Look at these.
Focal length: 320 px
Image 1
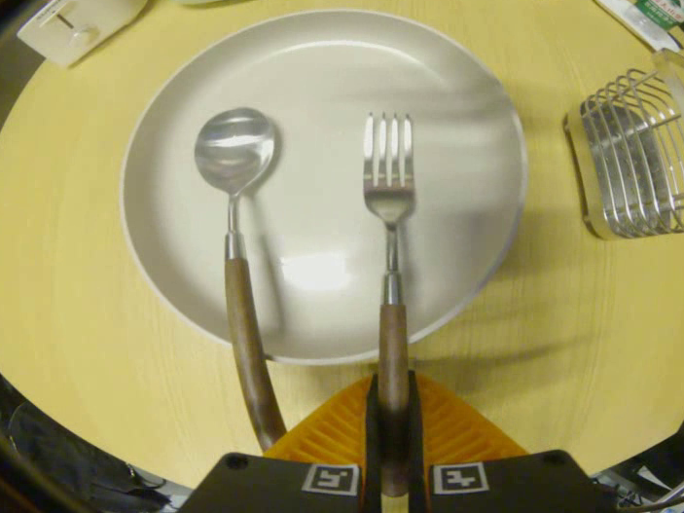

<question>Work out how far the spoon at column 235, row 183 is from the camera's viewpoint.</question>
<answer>15.9 cm.</answer>
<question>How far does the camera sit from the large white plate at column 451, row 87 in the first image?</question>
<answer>15.5 cm.</answer>
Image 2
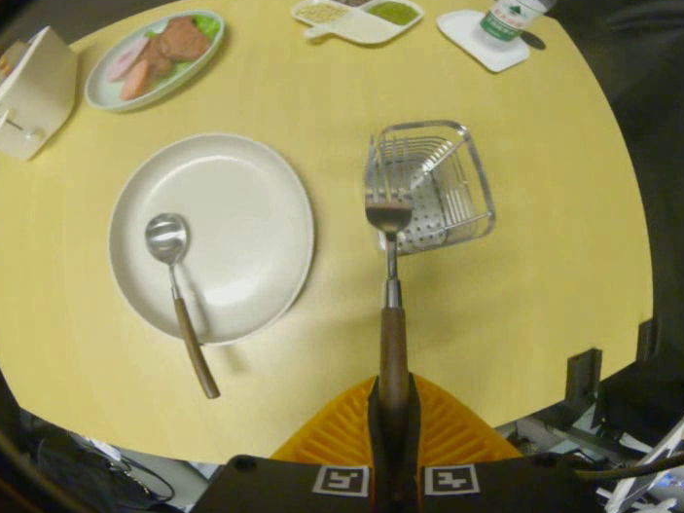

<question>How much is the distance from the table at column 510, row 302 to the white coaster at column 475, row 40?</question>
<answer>43.4 cm.</answer>
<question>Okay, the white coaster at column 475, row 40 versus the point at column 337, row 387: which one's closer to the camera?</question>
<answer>The point at column 337, row 387.</answer>
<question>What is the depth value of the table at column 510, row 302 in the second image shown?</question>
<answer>30.7 cm.</answer>
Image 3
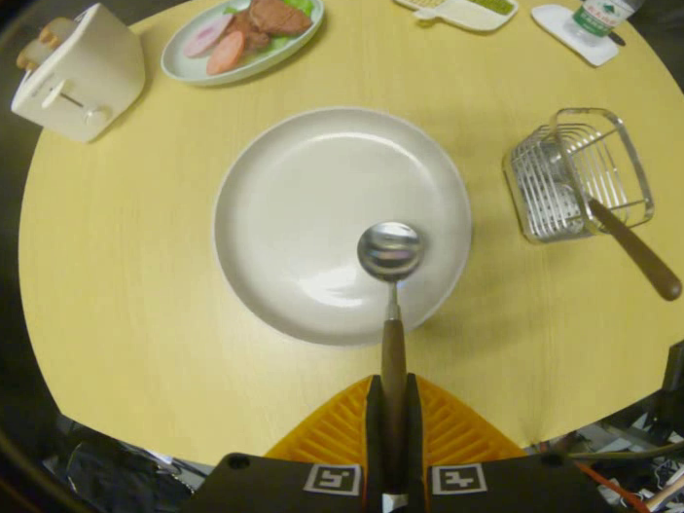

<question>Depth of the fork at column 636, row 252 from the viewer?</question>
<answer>11.8 cm.</answer>
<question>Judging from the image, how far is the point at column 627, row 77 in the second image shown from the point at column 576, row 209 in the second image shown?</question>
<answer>64.3 cm.</answer>
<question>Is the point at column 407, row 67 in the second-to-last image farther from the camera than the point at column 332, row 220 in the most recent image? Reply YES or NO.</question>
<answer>YES.</answer>
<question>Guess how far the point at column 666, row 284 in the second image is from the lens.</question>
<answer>56.7 cm.</answer>
